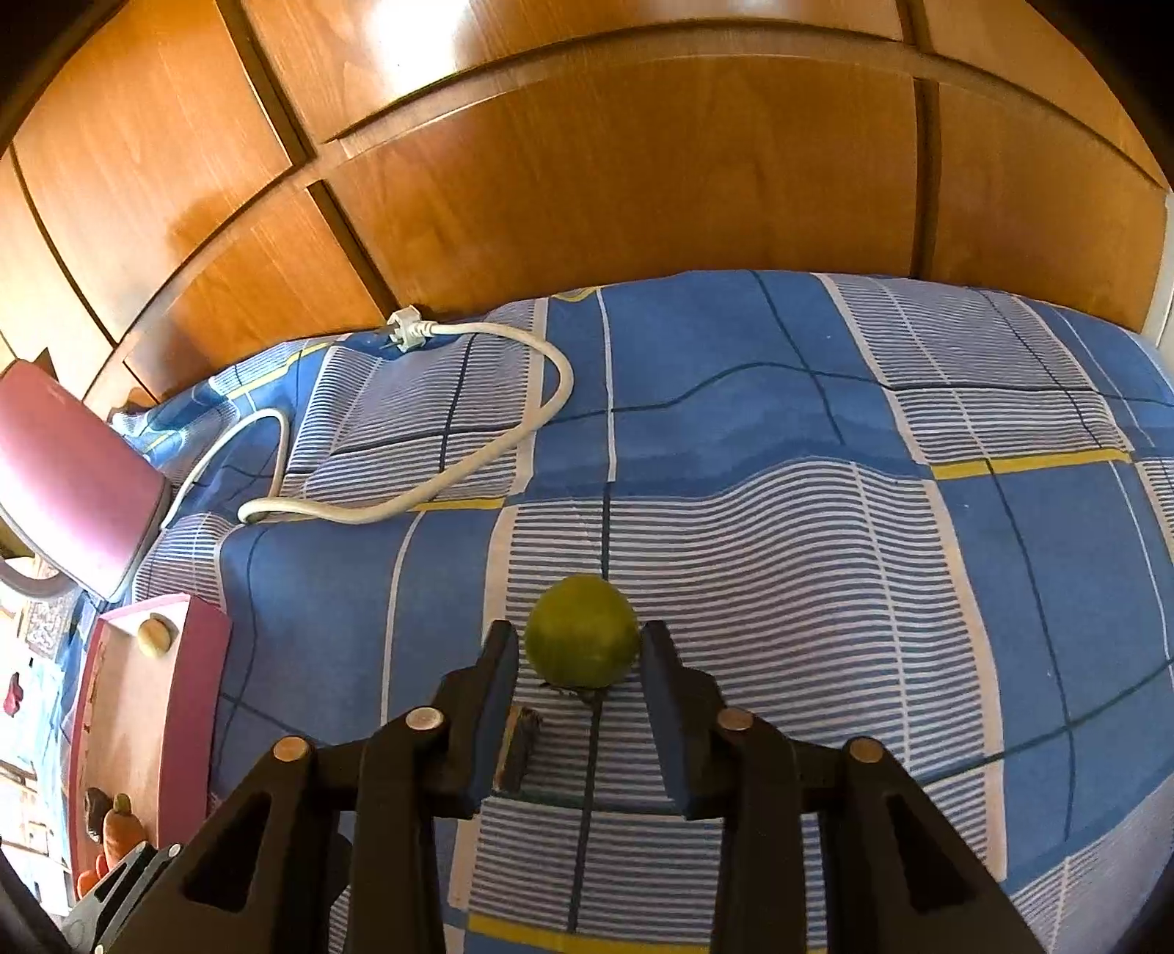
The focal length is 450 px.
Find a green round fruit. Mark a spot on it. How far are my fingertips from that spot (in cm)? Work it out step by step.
Where the fingertips would meet: pixel (580, 636), depth ≈ 12.9 cm
Green round fruit: pixel (580, 627), depth ≈ 11.8 cm
Ahead = object depth - fingertip depth = 11.8 - 12.9 = -1.1 cm
Right of the fingertips ≈ 0.0 cm
Down from the fingertips ≈ -0.6 cm
Distance = sqrt(ahead^2 + right^2 + down^2) = sqrt((-1.1)^2 + 0.0^2 + (-0.6)^2) = 1.3 cm
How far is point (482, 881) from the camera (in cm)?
10.2
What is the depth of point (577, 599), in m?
0.12
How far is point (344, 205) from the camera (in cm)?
22.2
